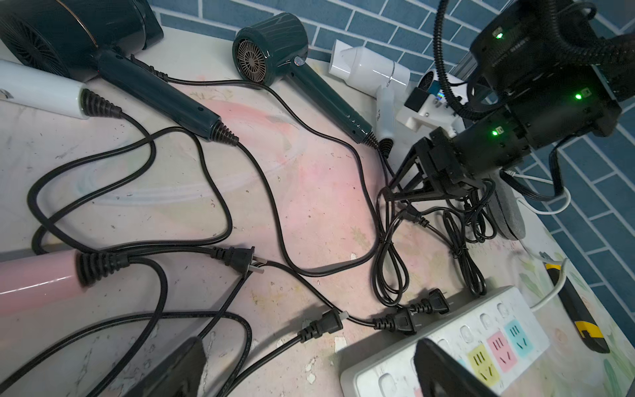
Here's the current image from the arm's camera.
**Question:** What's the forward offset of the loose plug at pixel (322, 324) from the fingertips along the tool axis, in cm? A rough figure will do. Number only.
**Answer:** 8

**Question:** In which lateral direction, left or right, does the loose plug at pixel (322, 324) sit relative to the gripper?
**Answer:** right

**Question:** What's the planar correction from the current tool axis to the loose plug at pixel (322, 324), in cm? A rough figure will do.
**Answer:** right by 1 / down by 9

